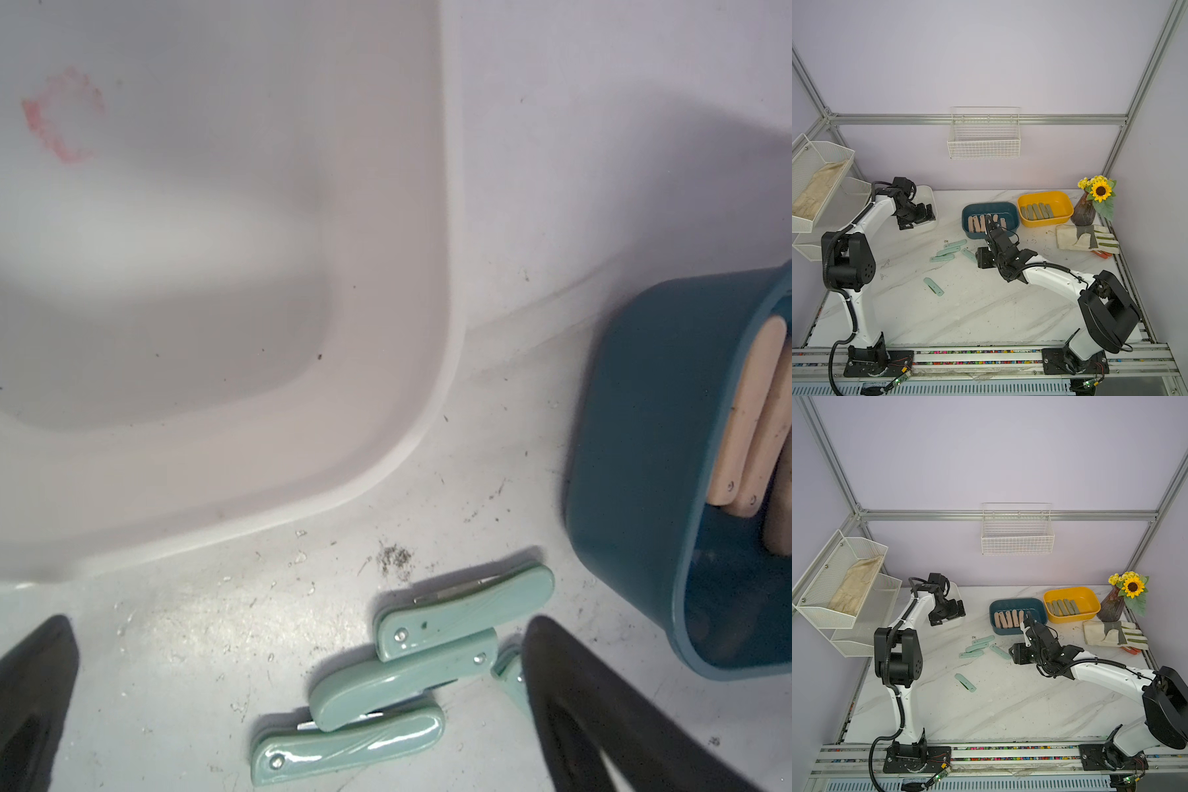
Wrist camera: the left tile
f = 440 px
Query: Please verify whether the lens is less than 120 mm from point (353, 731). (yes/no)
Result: no
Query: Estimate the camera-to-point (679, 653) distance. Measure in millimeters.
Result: 201
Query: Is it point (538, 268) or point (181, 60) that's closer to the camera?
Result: point (181, 60)
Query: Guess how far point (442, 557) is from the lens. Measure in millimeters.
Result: 226
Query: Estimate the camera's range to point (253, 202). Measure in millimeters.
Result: 154
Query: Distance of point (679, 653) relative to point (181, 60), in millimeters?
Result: 275
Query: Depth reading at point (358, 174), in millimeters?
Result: 171
